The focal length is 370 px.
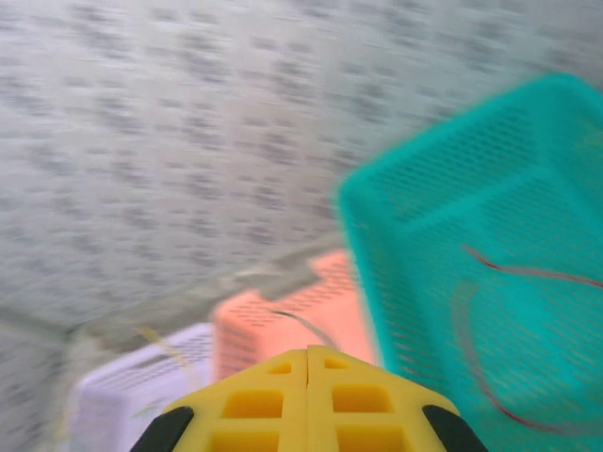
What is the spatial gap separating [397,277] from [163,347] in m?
0.31

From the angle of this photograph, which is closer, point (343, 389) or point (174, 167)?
point (343, 389)

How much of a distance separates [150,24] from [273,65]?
111mm

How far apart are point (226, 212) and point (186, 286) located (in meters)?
0.22

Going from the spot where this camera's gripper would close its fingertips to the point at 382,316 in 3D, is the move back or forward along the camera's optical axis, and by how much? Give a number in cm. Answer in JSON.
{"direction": "forward", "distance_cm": 23.6}

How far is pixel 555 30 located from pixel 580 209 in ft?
0.58

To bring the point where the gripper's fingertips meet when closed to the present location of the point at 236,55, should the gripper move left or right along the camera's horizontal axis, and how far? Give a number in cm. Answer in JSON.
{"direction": "left", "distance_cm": 6.3}

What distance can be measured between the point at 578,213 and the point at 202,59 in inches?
16.05

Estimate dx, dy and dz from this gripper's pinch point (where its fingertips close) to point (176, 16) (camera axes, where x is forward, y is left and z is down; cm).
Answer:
(21.5, 10.8, -21.3)

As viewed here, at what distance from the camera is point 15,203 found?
1.571 feet

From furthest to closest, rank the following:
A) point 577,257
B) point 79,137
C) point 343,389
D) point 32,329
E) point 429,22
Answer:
point 32,329
point 79,137
point 577,257
point 429,22
point 343,389

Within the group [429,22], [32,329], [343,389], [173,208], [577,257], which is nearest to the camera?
[343,389]

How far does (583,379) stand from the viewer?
1.021 feet

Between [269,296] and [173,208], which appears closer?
[269,296]

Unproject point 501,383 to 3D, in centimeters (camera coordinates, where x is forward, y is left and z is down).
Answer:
(33.9, -18.5, 14.6)

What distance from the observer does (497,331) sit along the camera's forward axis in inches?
14.26

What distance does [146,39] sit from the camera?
322 mm

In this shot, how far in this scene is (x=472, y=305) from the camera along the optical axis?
1.270 feet

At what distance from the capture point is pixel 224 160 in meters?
0.44

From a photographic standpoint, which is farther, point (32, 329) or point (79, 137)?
point (32, 329)

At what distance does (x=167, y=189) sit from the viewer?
47.4 cm

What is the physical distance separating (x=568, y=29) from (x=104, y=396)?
0.74 m

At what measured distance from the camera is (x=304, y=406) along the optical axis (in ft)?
0.21

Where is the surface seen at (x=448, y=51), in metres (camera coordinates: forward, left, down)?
(0.347, -0.138, -0.167)

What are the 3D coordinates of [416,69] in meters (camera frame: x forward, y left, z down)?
(0.359, -0.112, -0.154)

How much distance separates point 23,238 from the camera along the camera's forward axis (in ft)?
1.76

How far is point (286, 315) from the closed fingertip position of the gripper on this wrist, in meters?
0.40
